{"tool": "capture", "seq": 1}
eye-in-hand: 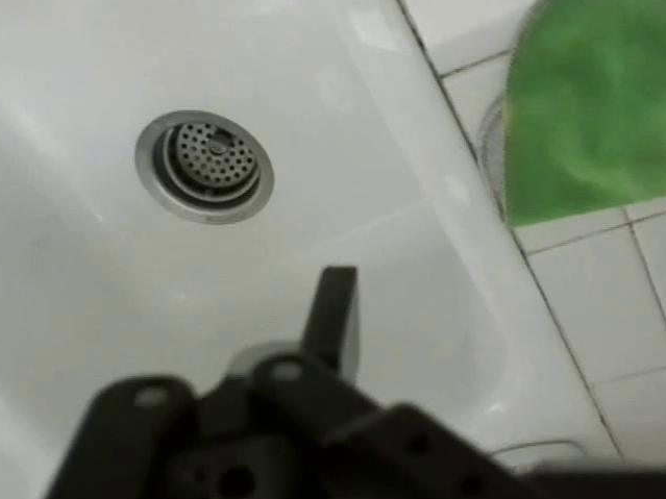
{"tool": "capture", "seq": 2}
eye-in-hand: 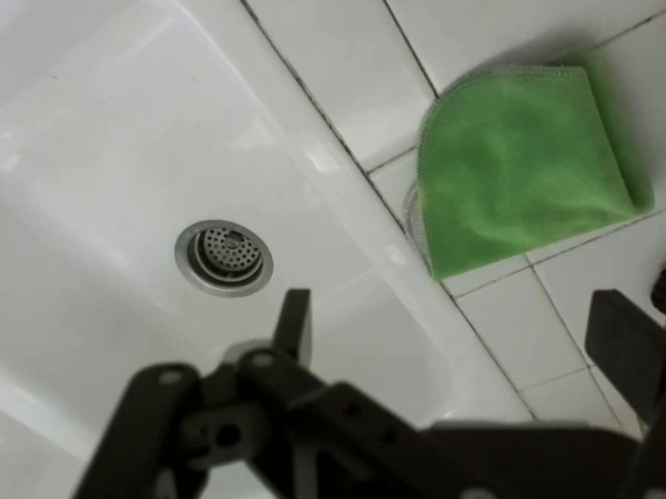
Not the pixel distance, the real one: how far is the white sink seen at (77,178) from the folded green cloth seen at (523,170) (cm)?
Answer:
approx. 44.6 centimetres
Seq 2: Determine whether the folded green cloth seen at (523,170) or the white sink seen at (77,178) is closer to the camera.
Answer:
the folded green cloth
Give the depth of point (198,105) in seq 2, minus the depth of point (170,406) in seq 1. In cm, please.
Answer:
37.2 centimetres
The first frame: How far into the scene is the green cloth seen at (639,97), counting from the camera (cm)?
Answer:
approx. 29.8 centimetres
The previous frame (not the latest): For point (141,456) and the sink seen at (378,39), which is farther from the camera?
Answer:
the sink seen at (378,39)
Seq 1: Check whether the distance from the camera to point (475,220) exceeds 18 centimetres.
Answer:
yes
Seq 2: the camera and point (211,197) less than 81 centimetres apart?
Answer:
yes
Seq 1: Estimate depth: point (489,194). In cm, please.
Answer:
approx. 36.2 centimetres
